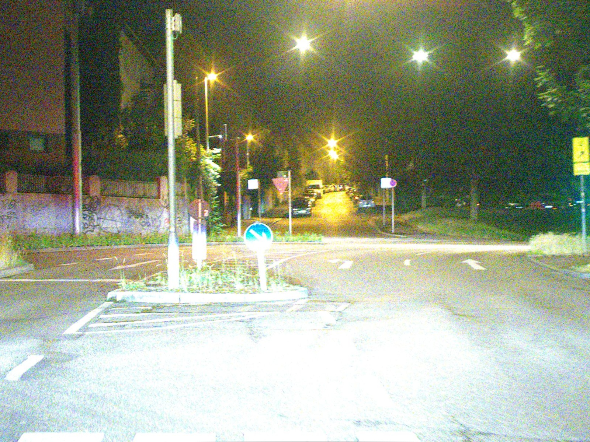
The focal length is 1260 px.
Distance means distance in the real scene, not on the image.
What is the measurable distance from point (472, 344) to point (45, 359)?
14.5 ft

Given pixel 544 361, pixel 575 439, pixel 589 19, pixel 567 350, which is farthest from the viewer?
pixel 589 19

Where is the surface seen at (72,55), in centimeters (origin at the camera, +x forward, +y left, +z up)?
(5249, 925, 685)

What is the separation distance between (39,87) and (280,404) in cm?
4360

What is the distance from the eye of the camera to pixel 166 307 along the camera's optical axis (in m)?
18.0

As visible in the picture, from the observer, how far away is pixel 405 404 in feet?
30.7

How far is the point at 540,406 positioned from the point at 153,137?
46.6 m

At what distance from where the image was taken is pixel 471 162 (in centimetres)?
7791

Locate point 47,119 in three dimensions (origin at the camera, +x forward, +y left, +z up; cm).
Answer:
(5140, 1006, 410)

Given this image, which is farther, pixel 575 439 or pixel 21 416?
pixel 21 416

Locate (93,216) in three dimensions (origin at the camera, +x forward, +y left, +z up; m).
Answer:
(48.19, 7.70, 0.16)

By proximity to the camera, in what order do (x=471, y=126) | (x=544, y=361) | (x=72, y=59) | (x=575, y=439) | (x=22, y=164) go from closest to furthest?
(x=575, y=439)
(x=544, y=361)
(x=22, y=164)
(x=72, y=59)
(x=471, y=126)

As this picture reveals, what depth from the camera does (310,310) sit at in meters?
17.0

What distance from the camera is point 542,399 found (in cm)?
956

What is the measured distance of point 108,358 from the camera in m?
12.0

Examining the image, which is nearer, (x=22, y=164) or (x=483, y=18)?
(x=22, y=164)

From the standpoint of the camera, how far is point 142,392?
998cm

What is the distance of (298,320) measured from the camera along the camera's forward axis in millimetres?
15549

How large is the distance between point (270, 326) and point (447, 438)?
22.5 ft

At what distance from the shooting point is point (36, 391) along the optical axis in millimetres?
9857

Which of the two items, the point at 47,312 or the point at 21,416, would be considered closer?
the point at 21,416

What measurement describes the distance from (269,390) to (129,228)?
40520 mm

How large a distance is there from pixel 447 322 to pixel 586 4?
12.6 m
